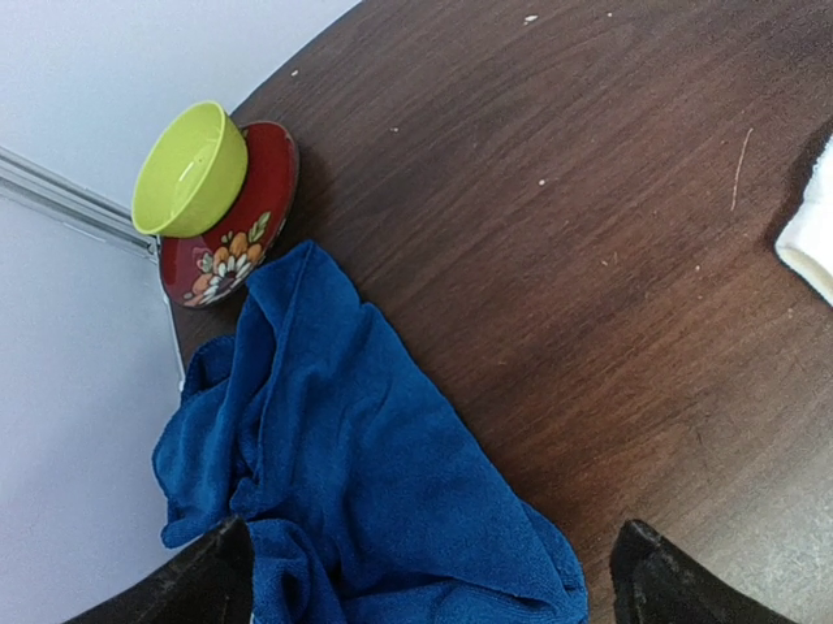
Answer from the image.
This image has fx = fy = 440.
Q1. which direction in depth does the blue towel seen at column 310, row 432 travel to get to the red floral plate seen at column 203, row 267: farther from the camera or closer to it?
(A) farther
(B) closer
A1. A

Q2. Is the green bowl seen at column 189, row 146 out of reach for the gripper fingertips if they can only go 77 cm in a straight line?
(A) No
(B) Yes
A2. A

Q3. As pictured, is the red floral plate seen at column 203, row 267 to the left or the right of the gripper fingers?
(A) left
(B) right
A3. A

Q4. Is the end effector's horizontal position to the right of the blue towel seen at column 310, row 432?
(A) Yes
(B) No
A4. A

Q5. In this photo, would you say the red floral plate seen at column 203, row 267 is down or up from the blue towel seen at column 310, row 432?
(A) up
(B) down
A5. A

